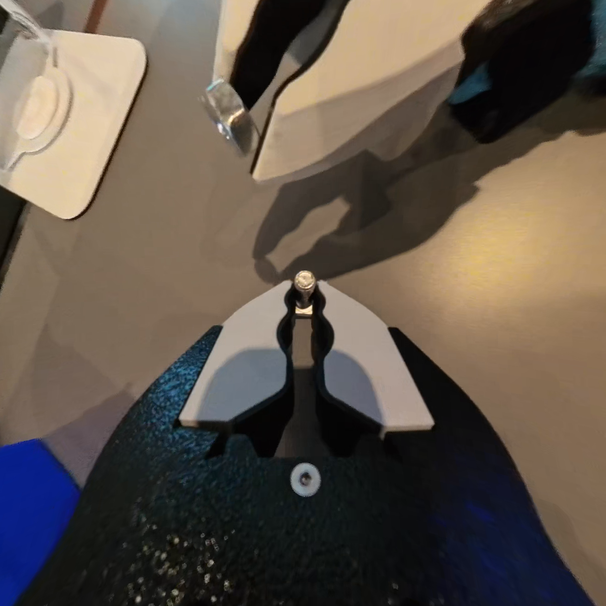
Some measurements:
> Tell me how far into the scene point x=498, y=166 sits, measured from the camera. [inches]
Measured from the camera, point x=498, y=166 is 5.1 in away.
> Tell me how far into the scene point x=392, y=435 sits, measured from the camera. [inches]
Measured from the camera, point x=392, y=435 is 2.4 in away.
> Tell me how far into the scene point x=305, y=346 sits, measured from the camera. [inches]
Measured from the camera, point x=305, y=346 is 6.0 in away.
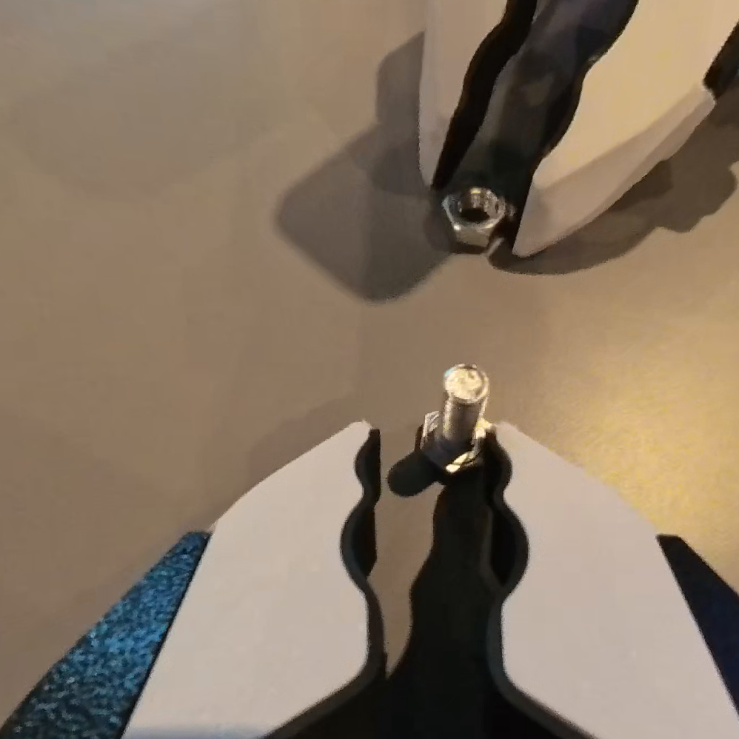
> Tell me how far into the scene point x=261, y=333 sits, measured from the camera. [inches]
Measured from the camera, point x=261, y=333 is 6.7 in away.
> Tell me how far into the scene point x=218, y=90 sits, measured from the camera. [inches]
Measured from the camera, point x=218, y=90 is 8.2 in away.
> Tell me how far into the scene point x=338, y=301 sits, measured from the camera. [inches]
Measured from the camera, point x=338, y=301 is 6.8 in away.
